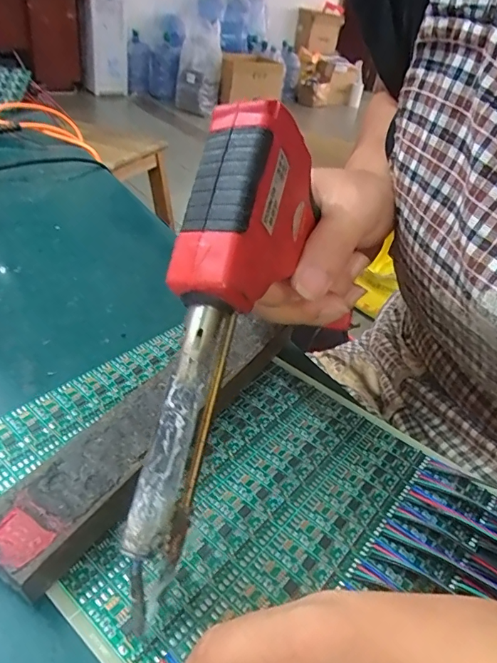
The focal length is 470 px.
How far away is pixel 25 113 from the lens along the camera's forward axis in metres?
0.65

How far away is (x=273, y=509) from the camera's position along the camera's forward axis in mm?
202

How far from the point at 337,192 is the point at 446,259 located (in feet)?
0.20

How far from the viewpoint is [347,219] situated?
8.41 inches

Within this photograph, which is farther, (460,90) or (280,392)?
(280,392)

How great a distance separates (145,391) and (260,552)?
8.6 cm

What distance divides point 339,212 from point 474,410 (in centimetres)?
14.3

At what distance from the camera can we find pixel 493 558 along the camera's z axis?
0.19 m

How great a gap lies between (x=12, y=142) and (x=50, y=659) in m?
0.55

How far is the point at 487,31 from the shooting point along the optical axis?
0.615ft

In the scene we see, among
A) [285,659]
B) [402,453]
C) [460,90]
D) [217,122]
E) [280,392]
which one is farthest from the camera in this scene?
[280,392]

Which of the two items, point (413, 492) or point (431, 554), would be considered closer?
point (431, 554)

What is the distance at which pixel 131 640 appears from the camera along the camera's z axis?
0.16 metres

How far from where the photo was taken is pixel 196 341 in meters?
0.17

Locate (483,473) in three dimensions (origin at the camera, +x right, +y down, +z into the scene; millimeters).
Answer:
(130, 78, 262)

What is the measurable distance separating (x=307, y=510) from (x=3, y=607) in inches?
4.64

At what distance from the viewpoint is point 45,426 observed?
0.22 metres

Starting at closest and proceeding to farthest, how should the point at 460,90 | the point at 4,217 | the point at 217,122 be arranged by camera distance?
the point at 217,122 → the point at 460,90 → the point at 4,217

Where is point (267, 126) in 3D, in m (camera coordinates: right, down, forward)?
(0.007, -0.075, 0.175)

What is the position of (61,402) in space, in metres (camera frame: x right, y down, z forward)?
(-0.092, 0.035, 0.234)

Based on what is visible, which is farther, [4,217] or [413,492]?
[4,217]

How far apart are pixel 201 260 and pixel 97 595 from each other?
12.3cm

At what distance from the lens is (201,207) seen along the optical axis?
0.556ft
